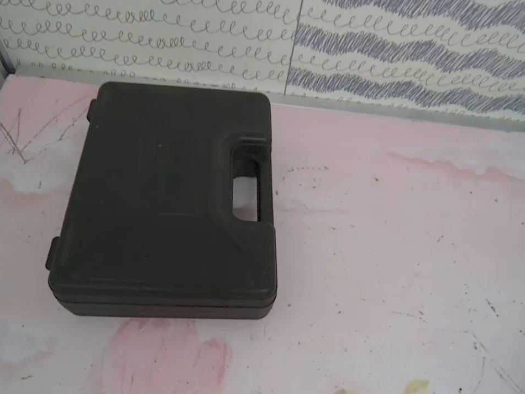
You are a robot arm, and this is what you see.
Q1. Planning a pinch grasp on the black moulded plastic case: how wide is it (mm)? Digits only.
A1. 183

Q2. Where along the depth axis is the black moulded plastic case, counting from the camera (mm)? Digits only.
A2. 310

